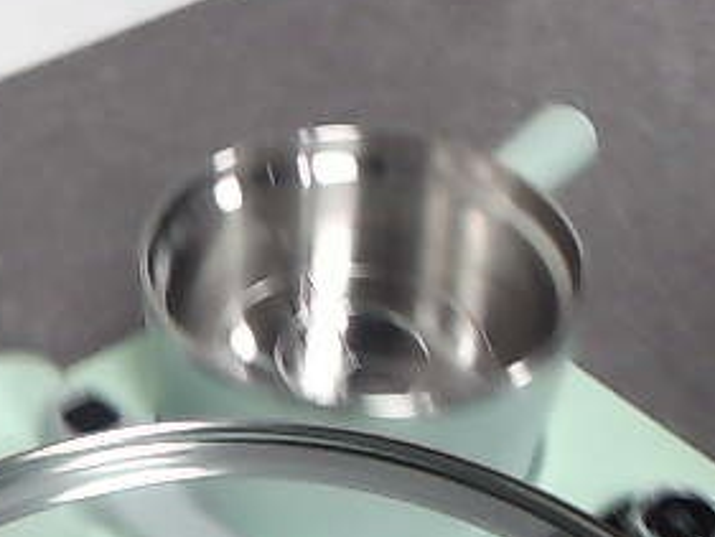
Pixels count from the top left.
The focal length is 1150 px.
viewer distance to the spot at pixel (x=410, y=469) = 0.178 m
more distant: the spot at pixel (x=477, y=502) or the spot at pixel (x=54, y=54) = the spot at pixel (x=54, y=54)
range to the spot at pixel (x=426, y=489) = 0.177 m
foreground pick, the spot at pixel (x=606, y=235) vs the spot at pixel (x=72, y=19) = the spot at pixel (x=606, y=235)
